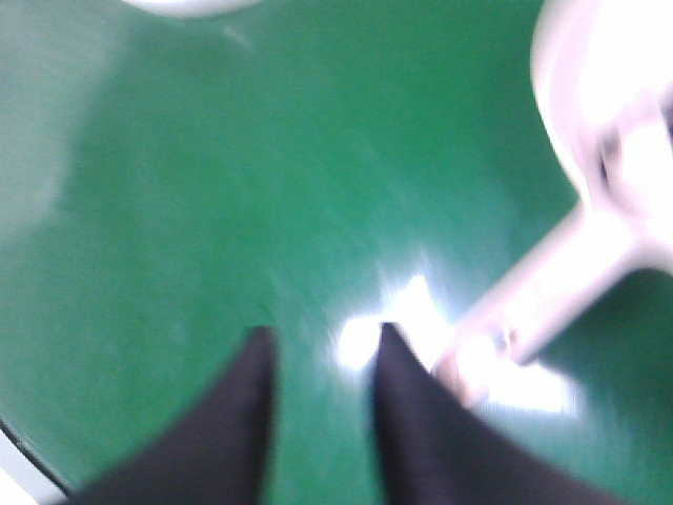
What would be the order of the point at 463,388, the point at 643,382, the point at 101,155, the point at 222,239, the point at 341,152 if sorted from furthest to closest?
the point at 101,155 → the point at 222,239 → the point at 341,152 → the point at 643,382 → the point at 463,388

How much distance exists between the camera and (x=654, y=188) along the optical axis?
0.306 metres

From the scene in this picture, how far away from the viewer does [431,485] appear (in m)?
0.093

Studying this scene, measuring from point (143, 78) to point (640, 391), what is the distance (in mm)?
522

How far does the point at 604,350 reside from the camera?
305mm

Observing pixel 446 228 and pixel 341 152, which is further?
pixel 341 152

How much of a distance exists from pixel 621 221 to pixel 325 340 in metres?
0.225

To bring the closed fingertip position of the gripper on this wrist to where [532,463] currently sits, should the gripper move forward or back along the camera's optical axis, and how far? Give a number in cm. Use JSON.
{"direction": "back", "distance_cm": 5.2}

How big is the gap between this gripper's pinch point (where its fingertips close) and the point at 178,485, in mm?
59

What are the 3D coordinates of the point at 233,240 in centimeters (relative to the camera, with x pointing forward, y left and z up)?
(47.0, 8.1, -0.8)

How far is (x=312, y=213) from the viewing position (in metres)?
0.427

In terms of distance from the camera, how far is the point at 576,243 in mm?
269

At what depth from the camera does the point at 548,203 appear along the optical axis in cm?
33.3

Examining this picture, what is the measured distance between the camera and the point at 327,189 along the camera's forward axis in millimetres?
422

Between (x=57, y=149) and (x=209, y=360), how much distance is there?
418 mm

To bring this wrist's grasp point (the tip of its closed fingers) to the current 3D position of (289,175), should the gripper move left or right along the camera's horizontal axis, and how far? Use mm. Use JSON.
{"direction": "left", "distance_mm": 29}

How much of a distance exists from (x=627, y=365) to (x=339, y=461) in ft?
0.686

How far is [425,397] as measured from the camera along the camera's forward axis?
98mm

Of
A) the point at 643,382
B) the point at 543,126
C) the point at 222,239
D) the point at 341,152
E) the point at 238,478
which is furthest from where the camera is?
the point at 222,239

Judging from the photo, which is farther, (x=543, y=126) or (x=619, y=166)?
(x=543, y=126)

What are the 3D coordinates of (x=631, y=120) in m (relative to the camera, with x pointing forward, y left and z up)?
(0.317, -0.187, 0.068)

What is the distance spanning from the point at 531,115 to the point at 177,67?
0.355m

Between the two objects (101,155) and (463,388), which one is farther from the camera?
(101,155)

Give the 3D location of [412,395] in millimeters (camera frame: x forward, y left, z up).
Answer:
(108, -19, -34)

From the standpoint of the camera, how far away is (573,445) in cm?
30.7

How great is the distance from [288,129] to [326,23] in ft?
0.310

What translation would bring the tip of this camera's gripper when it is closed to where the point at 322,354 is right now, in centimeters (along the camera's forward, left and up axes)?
(28.7, 0.1, -6.6)
